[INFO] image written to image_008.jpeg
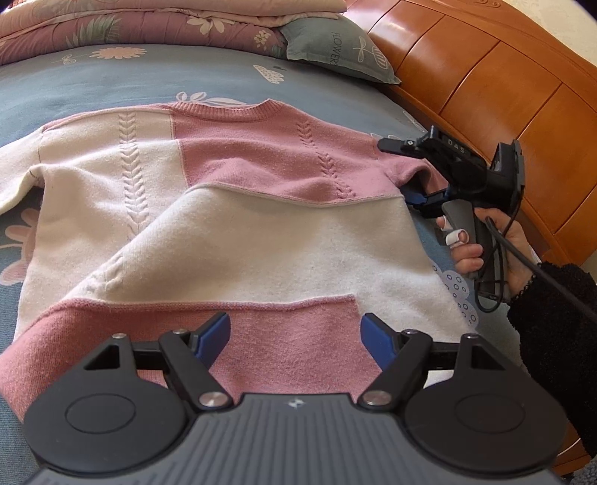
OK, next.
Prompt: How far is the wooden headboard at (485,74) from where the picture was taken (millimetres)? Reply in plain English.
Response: The wooden headboard at (485,74) sits about 584 mm away.

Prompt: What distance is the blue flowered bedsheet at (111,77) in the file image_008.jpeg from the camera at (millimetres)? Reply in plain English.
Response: Maybe 352 mm.

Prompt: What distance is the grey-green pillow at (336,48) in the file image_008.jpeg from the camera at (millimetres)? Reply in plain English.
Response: It's roughly 695 mm from the lens.

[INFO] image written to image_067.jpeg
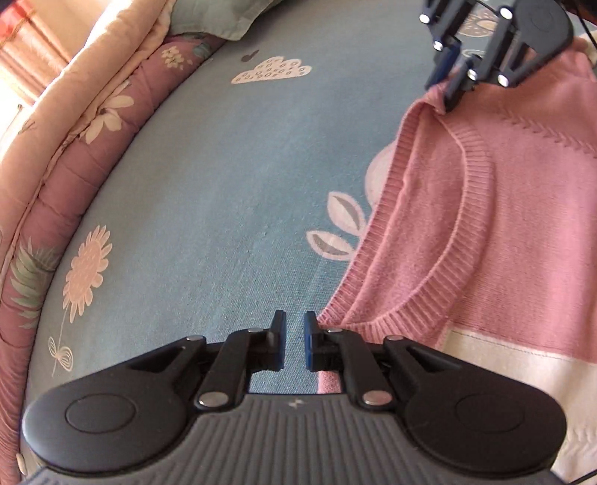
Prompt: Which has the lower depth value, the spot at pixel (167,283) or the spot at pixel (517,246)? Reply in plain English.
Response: The spot at pixel (517,246) is closest.

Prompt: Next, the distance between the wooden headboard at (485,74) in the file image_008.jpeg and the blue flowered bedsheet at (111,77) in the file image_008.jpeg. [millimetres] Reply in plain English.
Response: Close to 990 mm.

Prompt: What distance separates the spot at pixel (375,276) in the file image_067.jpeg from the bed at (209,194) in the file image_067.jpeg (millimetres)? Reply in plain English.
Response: Somewhere around 185 mm.

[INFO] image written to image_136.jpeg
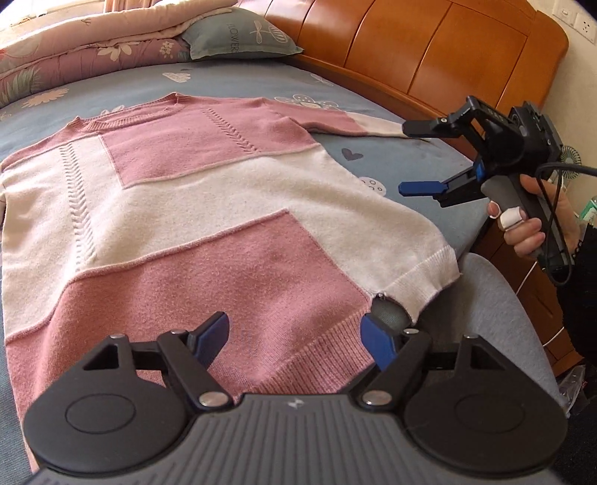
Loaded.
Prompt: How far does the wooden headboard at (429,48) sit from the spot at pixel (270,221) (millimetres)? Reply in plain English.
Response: Around 787 mm, point to point.

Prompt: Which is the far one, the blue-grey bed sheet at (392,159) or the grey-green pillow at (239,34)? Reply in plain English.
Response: the grey-green pillow

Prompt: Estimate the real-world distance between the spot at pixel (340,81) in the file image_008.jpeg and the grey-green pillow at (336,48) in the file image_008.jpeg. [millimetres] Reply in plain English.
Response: I get 115 mm.

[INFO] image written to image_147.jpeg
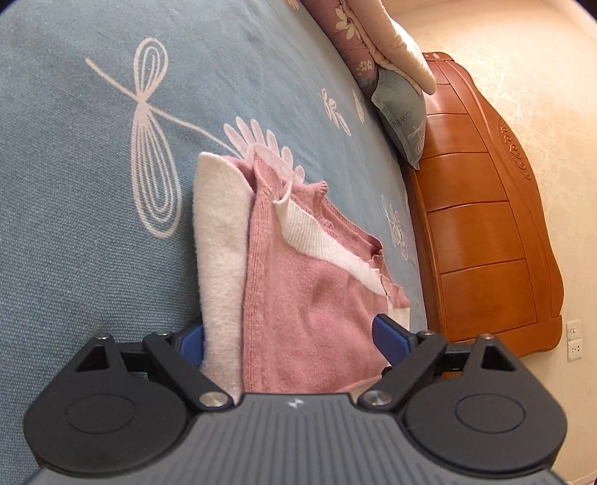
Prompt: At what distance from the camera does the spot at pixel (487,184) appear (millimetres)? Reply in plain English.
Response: Maybe 975 mm.

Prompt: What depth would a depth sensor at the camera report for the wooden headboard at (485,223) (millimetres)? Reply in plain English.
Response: Somewhere near 935 mm.

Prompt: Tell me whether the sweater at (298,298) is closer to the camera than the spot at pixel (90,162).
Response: No.

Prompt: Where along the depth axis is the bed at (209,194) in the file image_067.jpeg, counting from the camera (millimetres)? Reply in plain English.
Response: Roughly 268 mm from the viewpoint.

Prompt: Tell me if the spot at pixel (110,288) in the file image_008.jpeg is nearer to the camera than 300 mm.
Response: Yes.

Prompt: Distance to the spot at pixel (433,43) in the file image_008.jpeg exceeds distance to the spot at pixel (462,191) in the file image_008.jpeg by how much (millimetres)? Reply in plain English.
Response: by 435 mm

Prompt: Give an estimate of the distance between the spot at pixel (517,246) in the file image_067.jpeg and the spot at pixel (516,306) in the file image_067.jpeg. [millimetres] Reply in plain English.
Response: approx 39 mm

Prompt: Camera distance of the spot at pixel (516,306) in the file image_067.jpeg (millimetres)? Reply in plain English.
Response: Roughly 125 mm from the viewpoint.

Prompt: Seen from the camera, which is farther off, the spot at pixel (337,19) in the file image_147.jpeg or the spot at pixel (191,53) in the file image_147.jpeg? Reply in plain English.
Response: The spot at pixel (337,19) in the file image_147.jpeg is the more distant one.

